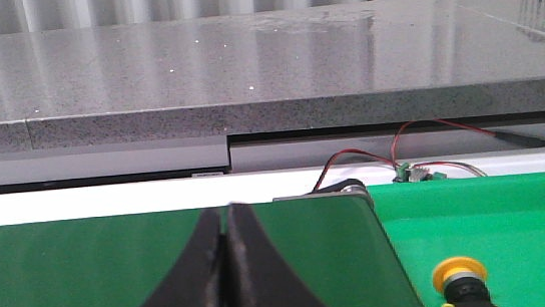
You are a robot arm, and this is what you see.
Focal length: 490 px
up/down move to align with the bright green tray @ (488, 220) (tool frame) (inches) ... 7 down
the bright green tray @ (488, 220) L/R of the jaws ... right
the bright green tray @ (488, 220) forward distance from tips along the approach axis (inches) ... 12
